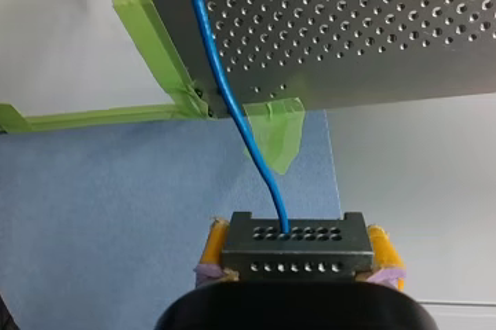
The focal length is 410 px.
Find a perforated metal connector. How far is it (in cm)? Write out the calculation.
Pixel: (324, 250)
Edge pixels: (225, 246), (369, 246)
Apparent size = 369 - 225 = 144 px
Physical size ≈ 3.9 cm
Distance from the camera = focal length · physical size / apparent size = 410 · 3.9 / 144 = 11.1 cm
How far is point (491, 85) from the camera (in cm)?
41.3
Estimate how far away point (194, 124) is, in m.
0.634
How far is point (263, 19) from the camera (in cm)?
39.6
